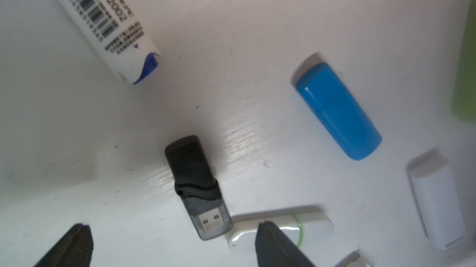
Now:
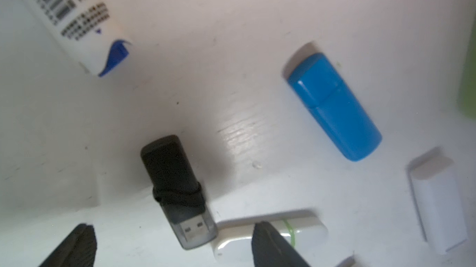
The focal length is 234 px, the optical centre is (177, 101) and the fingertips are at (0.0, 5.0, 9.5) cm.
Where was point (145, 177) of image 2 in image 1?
[167, 173]
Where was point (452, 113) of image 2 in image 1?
[447, 117]
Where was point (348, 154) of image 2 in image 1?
[351, 154]
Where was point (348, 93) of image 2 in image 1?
[350, 98]
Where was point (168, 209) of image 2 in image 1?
[188, 202]
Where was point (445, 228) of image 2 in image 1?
[444, 224]
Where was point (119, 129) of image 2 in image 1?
[146, 130]
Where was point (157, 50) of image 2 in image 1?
[180, 60]
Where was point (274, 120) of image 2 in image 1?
[283, 123]
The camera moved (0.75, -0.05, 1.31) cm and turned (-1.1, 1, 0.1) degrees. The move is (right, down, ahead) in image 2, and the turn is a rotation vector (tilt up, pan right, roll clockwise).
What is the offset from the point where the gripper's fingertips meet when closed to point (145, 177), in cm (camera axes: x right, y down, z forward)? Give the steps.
Match in image 1: (167, 173)
Lens distortion: small
Without the rotation = (167, 173) rotated by (1.1, -1, -0.1) degrees = (163, 168)
Parallax in x = 163 - 145 = 18 px
Pixels from centre = 163 - 177 = -14 px
Depth = (focal length * move right - pixels from centre * move ahead) / parallax = (234 * 0.75 - (-14) * 1.31) / 18 = (175.5 - (-18.34)) / 18 = 193.84 / 18 = 10.8 cm
Right of the camera: about -1.5 cm
Down from the camera: about 3.3 cm
Offset = (right, down, depth) - fingertips = (-1.5, 3.3, 10.8) - (0.0, 5.0, 9.5) = (-1.5, -1.7, 1.3) cm
Between the fingers? no
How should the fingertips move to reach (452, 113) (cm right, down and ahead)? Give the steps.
Match in image 1: (447, 117)
Lens distortion: small
Without the rotation = (447, 117) rotated by (1.1, -1, -0.1) degrees = (437, 112)
Parallax in x = 437 - 452 = -15 px
Pixels from centre = 437 - 177 = 260 px
Depth = (focal length * move right - pixels from centre * move ahead) / parallax = (234 * 0.75 - 260 * 1.31) / (-15) = (175.5 - 340.6) / (-15) = -165.1 / (-15) = 11.0 cm
Right of the camera = (x - centre x) * depth / focal length = (452 - 177) * 11.0 / 234 = 12.9 cm
Down from the camera = (y - centre y) * depth / focal length = (113 - 101) * 11.0 / 234 = 0.6 cm
Offset = (right, down, depth) - fingertips = (12.9, 0.6, 11.0) - (0.0, 5.0, 9.5) = (12.9, -4.4, 1.5) cm
Between the fingers? no
